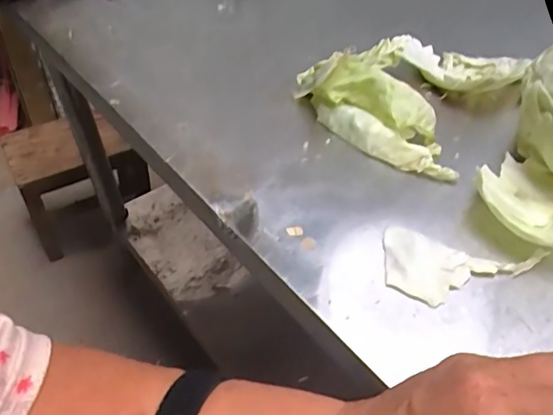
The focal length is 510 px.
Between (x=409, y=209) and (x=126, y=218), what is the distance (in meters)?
0.94

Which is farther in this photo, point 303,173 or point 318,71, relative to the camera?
point 318,71

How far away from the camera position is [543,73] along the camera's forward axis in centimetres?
36.0

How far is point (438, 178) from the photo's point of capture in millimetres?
385

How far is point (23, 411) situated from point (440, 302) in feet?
0.77

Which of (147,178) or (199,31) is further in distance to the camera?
(147,178)

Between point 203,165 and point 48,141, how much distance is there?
954mm

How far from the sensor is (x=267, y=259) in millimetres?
333

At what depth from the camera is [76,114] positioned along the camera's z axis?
93.2cm

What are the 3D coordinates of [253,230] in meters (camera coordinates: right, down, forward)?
(-0.015, 0.015, 0.349)

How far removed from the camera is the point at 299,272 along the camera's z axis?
1.059ft

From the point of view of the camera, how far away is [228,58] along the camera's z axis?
1.726 feet

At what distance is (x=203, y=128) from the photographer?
42.0cm

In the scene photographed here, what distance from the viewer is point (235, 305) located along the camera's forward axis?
1.03m

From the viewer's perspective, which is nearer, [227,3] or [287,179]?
[287,179]

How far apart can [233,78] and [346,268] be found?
25.5 centimetres

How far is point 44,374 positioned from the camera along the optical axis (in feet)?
0.87

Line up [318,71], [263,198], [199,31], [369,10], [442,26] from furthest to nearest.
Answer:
[442,26], [369,10], [199,31], [318,71], [263,198]

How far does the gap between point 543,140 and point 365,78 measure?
0.14m

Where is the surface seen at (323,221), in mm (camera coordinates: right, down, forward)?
(32, 9, 353)

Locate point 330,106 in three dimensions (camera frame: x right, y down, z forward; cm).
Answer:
(4.5, -8.3, 42.4)

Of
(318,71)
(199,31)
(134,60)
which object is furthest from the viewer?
(199,31)

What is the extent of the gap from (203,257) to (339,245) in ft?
2.63
